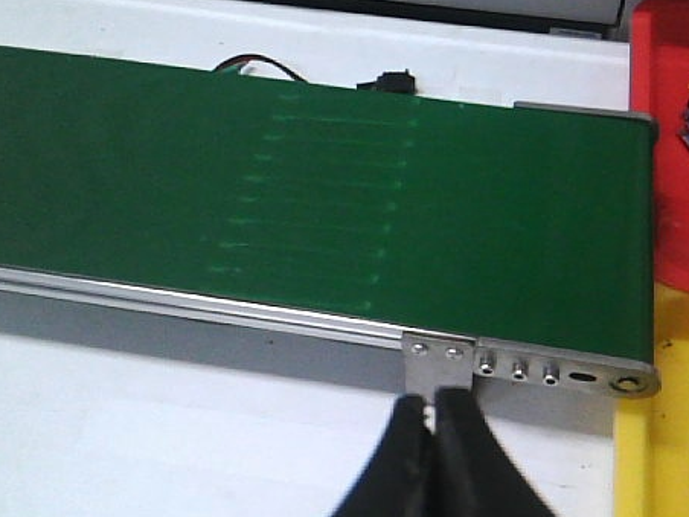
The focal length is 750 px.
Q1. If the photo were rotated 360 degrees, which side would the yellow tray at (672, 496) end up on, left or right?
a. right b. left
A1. a

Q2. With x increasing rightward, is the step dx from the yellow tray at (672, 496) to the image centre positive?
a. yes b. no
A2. b

